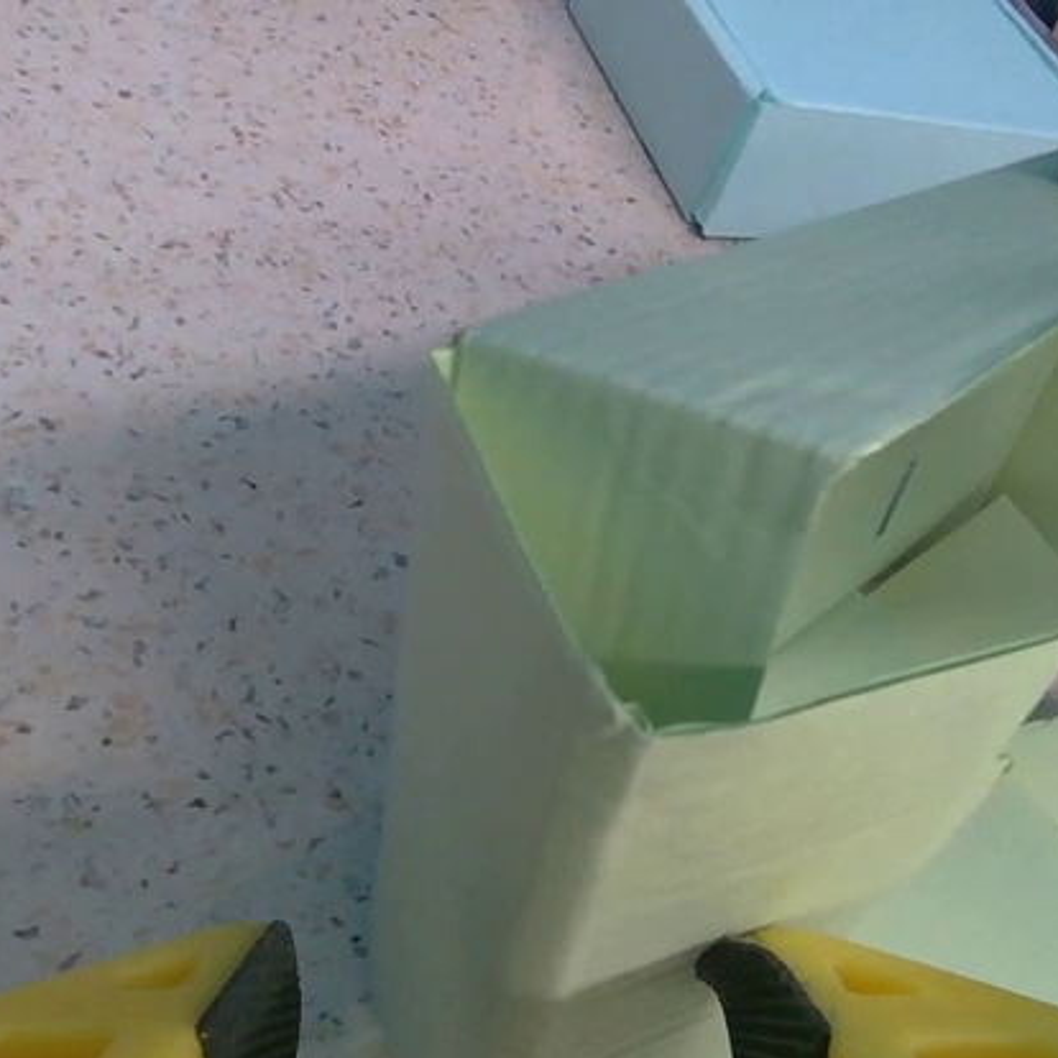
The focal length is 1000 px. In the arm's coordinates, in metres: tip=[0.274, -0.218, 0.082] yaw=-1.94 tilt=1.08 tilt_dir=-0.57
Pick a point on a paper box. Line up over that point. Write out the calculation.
Paper box: pixel (770, 499)
Where the gripper would land: (514, 977)
Gap right in the image ~ 0.003 m
Gap up in the image ~ 0.025 m
Image right, in the arm's axes = (cos(yaw), sin(yaw)) = (cos(-1.94), sin(-1.94)) = (-0.361, -0.933)
Image up, in the arm's axes = (-sin(yaw), cos(yaw)) = (0.933, -0.361)
Move = gap right * image right + gap up * image up = 0.003 * (-0.361, -0.933) + 0.025 * (0.933, -0.361) = (0.022, -0.012) m
New position = tip + move = (0.274, -0.218) + (0.022, -0.012) = (0.296, -0.230) m
Distance to move = sqrt(0.022**2 + (-0.012)**2) = 0.025 m
Lined up before moving (within 0.02 m)? 0.025 >= 0.02, so no
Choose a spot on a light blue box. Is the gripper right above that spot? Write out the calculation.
Light blue box: pixel (783, 113)
Where the gripper would land: (514, 977)
Gap right in the image ~ 0.084 m
Gap up in the image ~ 0.232 m
Image right, in the arm's axes = (cos(yaw), sin(yaw)) = (cos(-1.94), sin(-1.94)) = (-0.361, -0.933)
Image up, in the arm's axes = (-sin(yaw), cos(yaw)) = (0.933, -0.361)
Move = gap right * image right + gap up * image up = 0.084 * (-0.361, -0.933) + 0.232 * (0.933, -0.361) = (0.186, -0.162) m
New position = tip + move = (0.274, -0.218) + (0.186, -0.162) = (0.460, -0.380) m
Distance to move = sqrt(0.186**2 + (-0.162)**2) = 0.247 m
Lined up (within 0.02 m)? 0.247 >= 0.02, so no
